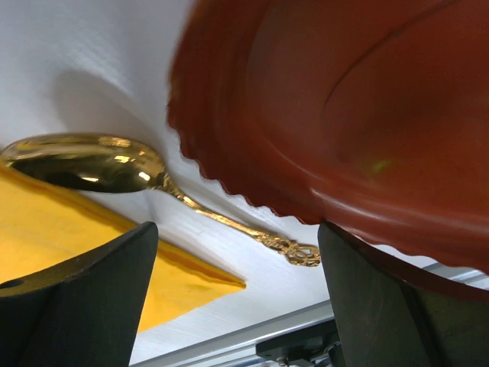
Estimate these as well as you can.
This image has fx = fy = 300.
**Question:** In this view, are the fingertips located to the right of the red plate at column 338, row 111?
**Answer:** Nope.

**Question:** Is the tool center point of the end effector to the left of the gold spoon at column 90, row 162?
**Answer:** Nope.

